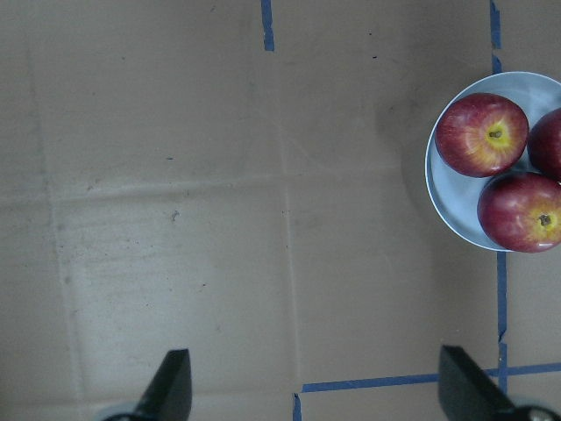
Which way should the gripper drift, right or left, to bump into the dark apple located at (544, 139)?
[a] right
[b] left
Answer: [a] right
Starting at the middle of the photo, does the path to the dark apple head away from or towards the left border?
[a] away from
[b] towards
Answer: [a] away from
If you counted objects on each side of the photo's vertical midline, which side's count, right or left, would include the plate located at (454, 192)?
[a] right
[b] left
Answer: [a] right
